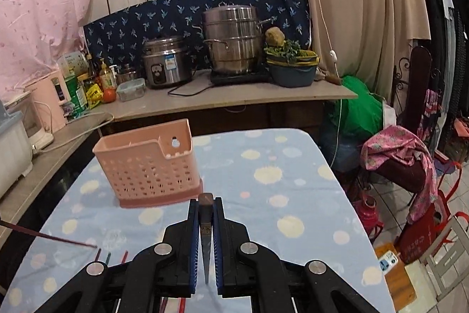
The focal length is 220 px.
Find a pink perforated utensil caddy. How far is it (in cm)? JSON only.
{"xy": [148, 165], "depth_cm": 39.1}
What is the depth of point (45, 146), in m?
0.654
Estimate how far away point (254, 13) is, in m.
0.832
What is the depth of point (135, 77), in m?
1.203
